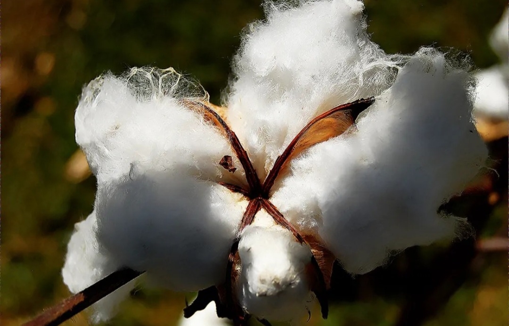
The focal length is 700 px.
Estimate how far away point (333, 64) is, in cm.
13.8
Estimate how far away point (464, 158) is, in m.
0.125
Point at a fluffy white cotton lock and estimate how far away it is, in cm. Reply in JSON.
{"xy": [390, 168], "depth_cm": 12.3}
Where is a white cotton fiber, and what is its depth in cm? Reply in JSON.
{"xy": [158, 179], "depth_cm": 13.0}
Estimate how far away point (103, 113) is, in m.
0.144
